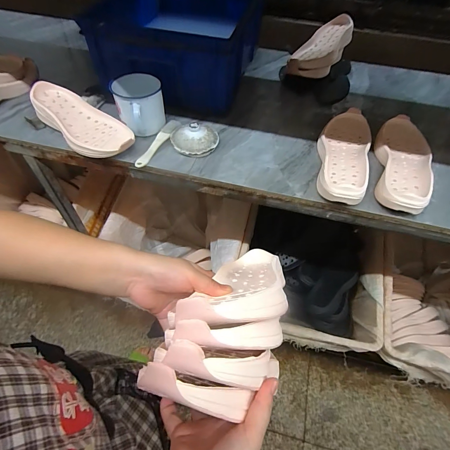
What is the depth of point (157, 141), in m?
0.614
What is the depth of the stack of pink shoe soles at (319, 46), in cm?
82.1
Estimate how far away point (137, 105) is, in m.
0.580
